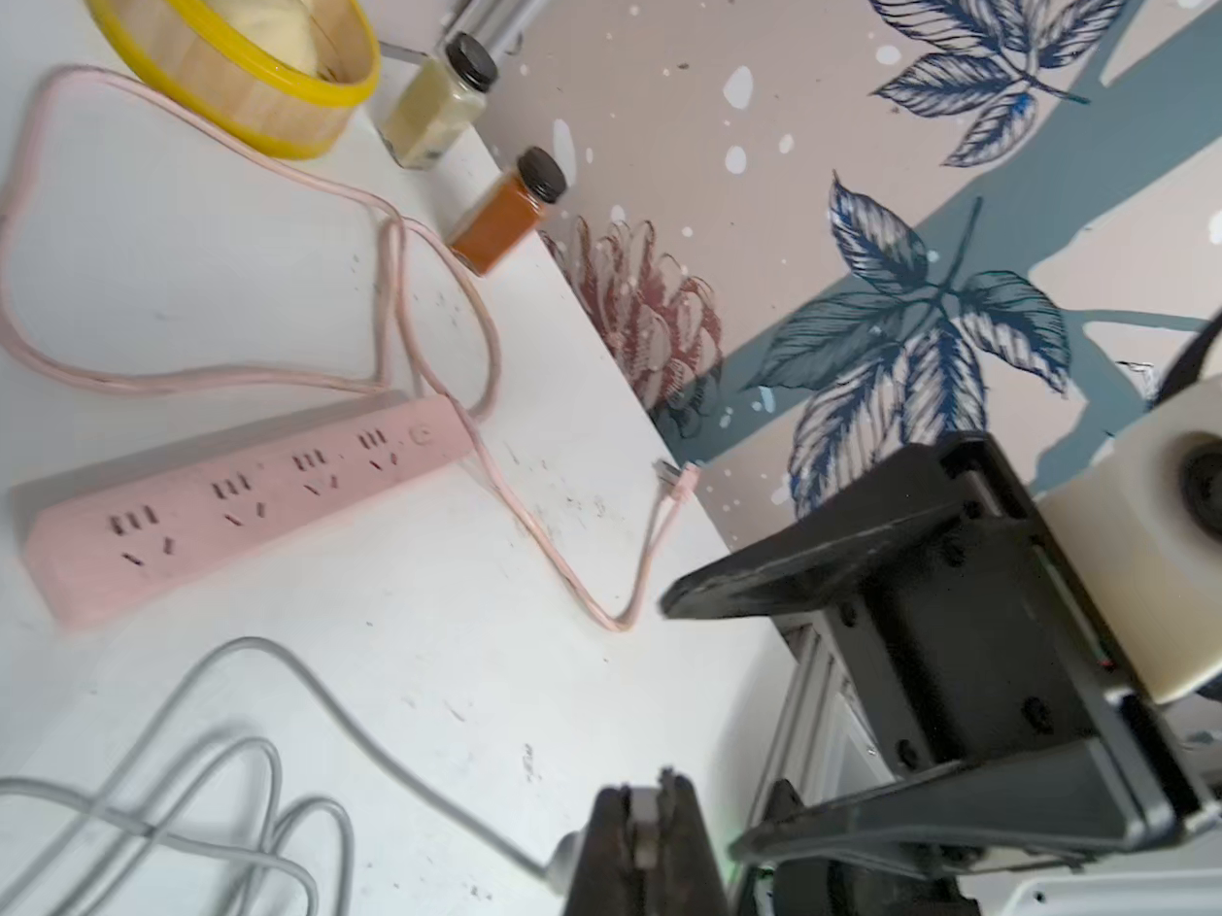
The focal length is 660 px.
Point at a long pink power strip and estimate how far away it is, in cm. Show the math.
Pixel: (246, 508)
Edges: (34, 582), (443, 400)
Size in the image = sqrt((443 - 34)**2 + (582 - 400)**2) = 448 px
True size ~ 22.0 cm
Distance = focal length * true size / size in the image = 660 * 22.0 / 448 = 32.4 cm
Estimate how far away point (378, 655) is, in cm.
35.3
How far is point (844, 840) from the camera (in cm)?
13.8
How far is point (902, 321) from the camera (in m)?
0.644
